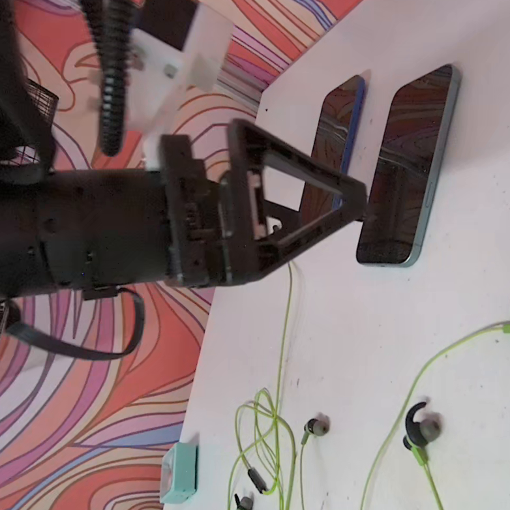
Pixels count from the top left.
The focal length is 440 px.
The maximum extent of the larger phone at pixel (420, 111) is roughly 15 centimetres.
